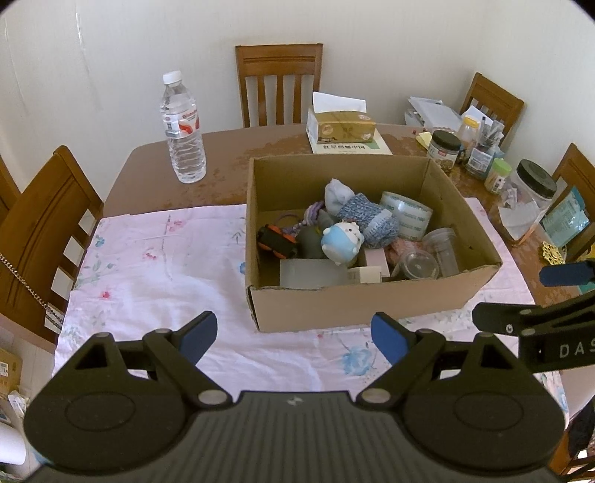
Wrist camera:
> Taking 210mm as the threshold, is the pink floral cloth at pixel 156,267 beyond it from the camera? Reply YES or NO.
YES
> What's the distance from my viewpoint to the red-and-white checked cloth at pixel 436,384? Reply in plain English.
I can't tell, because I don't see any red-and-white checked cloth.
> Do you have the brown tabletop in sight? Reply YES or NO.
YES
> Say which is nearer to the lens: point 125,129 or point 119,57. Reply in plain English.
That's point 119,57.
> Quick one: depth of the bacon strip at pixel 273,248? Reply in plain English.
I don't see a bacon strip.
> Going by depth from the camera, is the white wall at pixel 390,44 the nearer one relative to point 436,88? Reply YES or NO.
YES
